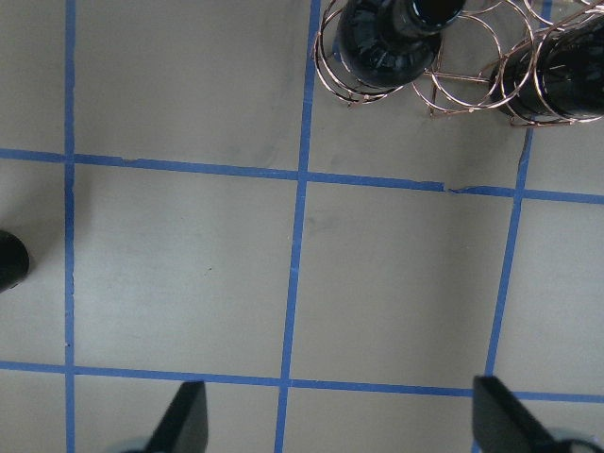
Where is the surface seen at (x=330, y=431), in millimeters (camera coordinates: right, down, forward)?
(28, 247, 517)

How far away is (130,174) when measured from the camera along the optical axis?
0.458 meters

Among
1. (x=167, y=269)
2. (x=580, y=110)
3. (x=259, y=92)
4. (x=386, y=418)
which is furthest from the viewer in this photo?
(x=386, y=418)

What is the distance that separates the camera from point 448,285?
490mm

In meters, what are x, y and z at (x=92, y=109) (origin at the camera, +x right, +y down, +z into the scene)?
(-0.220, -0.117, 0.446)

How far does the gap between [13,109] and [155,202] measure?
169 millimetres

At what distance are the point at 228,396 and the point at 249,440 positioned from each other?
0.200ft

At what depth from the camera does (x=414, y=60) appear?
0.281m

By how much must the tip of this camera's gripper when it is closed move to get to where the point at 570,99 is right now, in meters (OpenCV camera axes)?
(0.186, -0.153, 0.165)

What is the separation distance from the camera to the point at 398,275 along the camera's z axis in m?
0.486

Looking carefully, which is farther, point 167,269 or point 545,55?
point 167,269

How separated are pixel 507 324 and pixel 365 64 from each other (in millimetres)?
361

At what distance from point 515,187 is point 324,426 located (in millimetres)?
350

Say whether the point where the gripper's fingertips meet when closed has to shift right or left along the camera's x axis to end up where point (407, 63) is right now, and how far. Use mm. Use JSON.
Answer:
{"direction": "right", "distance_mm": 54}

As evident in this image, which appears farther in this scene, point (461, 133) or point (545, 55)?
point (461, 133)

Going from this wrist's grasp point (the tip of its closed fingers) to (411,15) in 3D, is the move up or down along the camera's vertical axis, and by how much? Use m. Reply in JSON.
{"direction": "up", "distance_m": 0.158}

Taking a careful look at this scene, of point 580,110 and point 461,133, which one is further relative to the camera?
point 461,133

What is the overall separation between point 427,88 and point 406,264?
189 millimetres

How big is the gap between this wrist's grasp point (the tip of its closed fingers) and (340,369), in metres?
0.361

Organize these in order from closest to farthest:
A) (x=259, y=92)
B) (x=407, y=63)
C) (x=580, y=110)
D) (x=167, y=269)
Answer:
(x=407, y=63), (x=580, y=110), (x=259, y=92), (x=167, y=269)

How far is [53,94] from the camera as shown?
442mm

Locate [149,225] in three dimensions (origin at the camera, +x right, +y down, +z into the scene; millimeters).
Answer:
(-169, 1, 468)

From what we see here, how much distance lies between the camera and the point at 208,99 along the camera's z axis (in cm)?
44.7

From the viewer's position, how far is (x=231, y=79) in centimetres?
44.5

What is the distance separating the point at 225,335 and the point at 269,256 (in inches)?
4.13

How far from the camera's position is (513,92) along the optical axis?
34.6 centimetres

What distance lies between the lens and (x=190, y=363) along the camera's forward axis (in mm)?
496
